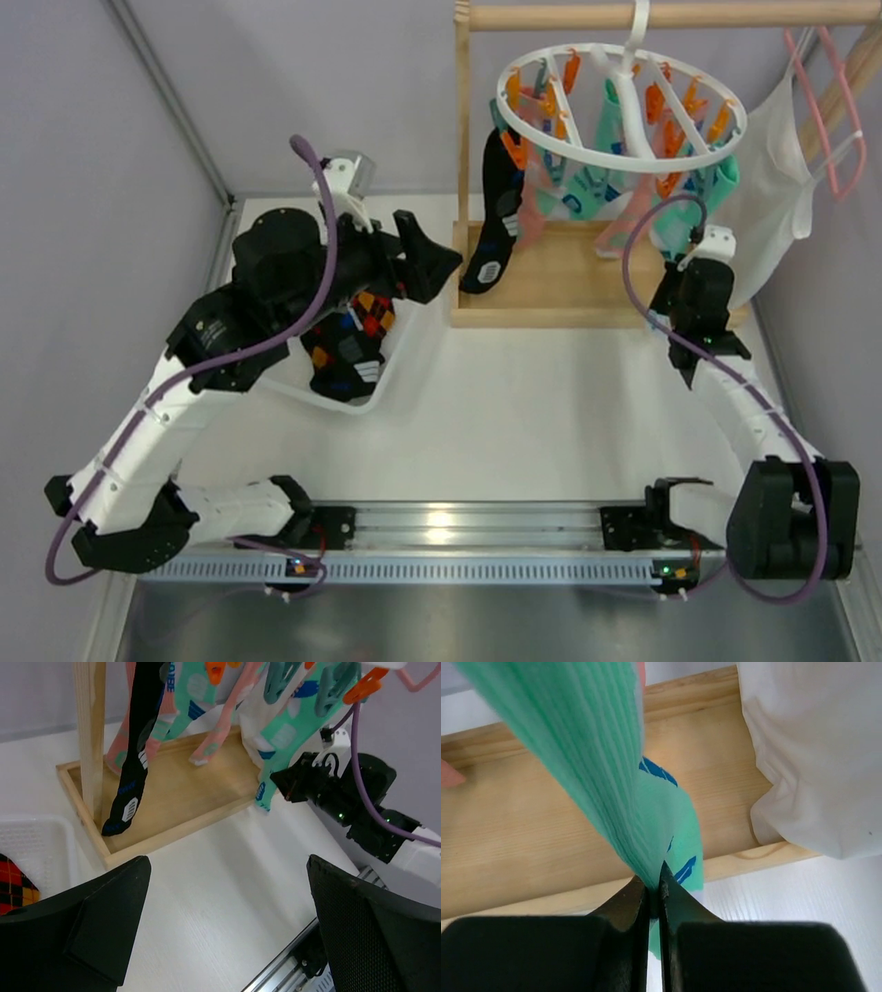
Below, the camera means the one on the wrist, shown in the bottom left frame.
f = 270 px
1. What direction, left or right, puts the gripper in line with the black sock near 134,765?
Left
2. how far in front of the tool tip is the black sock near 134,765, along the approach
27.2 centimeters
